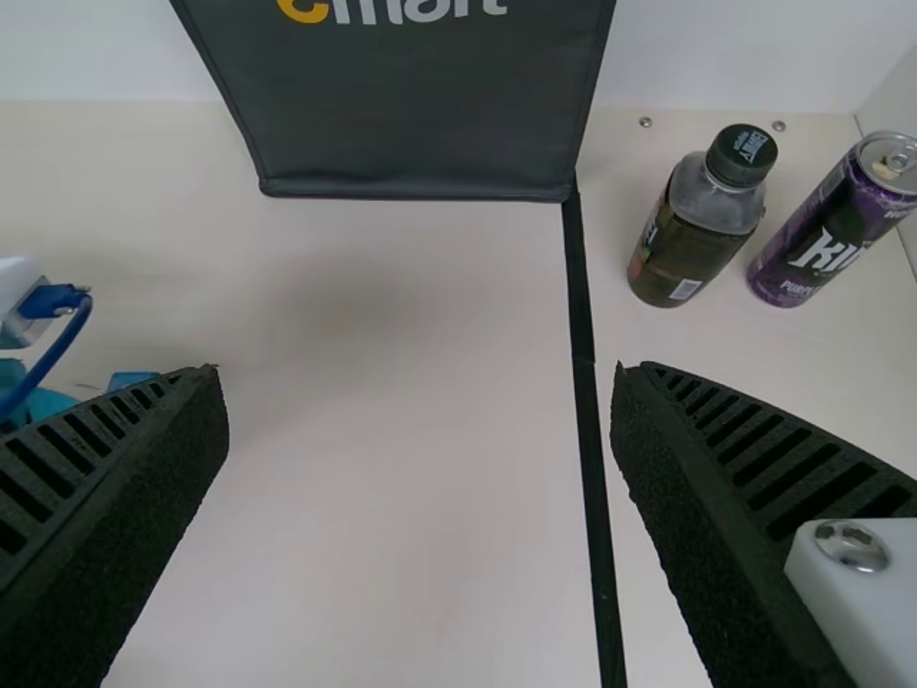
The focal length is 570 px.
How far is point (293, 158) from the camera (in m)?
0.506
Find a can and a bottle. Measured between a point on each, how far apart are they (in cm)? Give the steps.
Can: pixel (867, 194), depth ≈ 36.8 cm
Bottle: pixel (708, 211), depth ≈ 38.2 cm
Difference across the image ≈ 10.0 cm
Depth difference = 38.2 - 36.8 = 1.4 cm
Distance = √(difference across the image² + depth difference²) = √(10.0² + 1.4²) = 10.1 cm
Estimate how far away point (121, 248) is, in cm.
51.5
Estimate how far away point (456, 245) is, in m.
0.520
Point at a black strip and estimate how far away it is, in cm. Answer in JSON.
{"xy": [609, 638], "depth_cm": 38.5}
